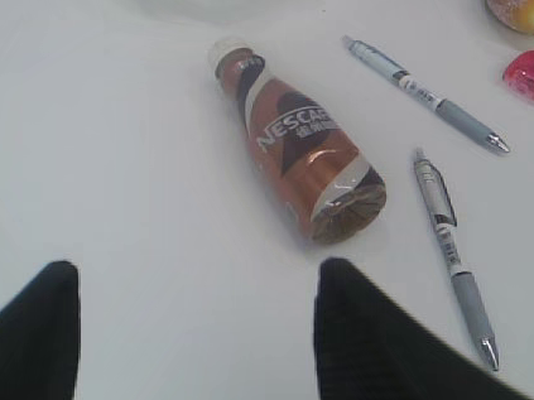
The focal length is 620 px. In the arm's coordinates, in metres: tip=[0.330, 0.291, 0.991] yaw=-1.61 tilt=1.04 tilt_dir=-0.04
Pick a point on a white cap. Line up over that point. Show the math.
White cap: at (227, 44)
Spot straight below the gripper: below the image
Error right in the image ~ 0.027 m
Error up in the image ~ 0.284 m
Image right, in the arm's axes = (cos(yaw), sin(yaw)) = (cos(-1.61), sin(-1.61)) = (-0.039, -0.999)
Image up, in the arm's axes = (-sin(yaw), cos(yaw)) = (0.999, -0.039)
Move = error right * image right + error up * image up = 0.027 * (-0.039, -0.999) + 0.284 * (0.999, -0.039) = (0.283, -0.038) m
Target = tip + move = (0.330, 0.291) + (0.283, -0.038) = (0.613, 0.253) m
Distance to move = sqrt(0.283**2 + (-0.038)**2) = 0.286 m
Lined up already (within 0.02 m)? 0.286 >= 0.02, so no
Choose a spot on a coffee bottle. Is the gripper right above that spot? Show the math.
Coffee bottle: at (326, 183)
Spot straight below the gripper: below the image
Error right in the image ~ 0.078 m
Error up in the image ~ 0.152 m
Image right, in the arm's axes = (cos(yaw), sin(yaw)) = (cos(-1.61), sin(-1.61)) = (-0.039, -0.999)
Image up, in the arm's axes = (-sin(yaw), cos(yaw)) = (0.999, -0.039)
Move = error right * image right + error up * image up = 0.078 * (-0.039, -0.999) + 0.152 * (0.999, -0.039) = (0.149, -0.084) m
Target = tip + move = (0.330, 0.291) + (0.149, -0.084) = (0.479, 0.207) m
Distance to move = sqrt(0.149**2 + (-0.084)**2) = 0.171 m
Lined up (within 0.02 m)? 0.171 >= 0.02, so no
